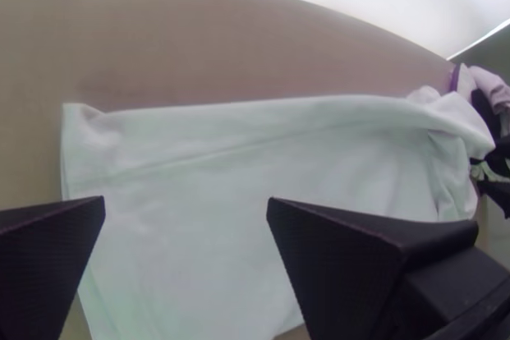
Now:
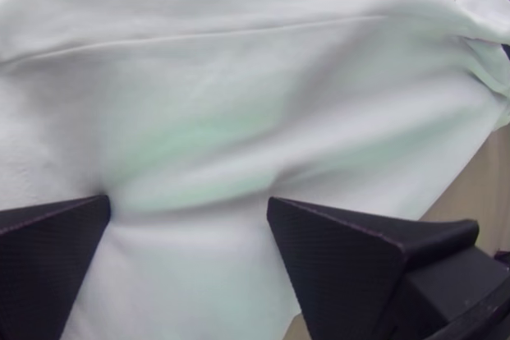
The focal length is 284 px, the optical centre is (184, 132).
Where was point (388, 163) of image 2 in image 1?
hidden
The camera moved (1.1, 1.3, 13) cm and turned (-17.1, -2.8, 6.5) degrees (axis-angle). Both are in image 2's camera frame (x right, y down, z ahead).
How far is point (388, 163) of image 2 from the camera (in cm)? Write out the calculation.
Same point in image 1: hidden, so can't triangulate
Depth ≈ 11.5 cm
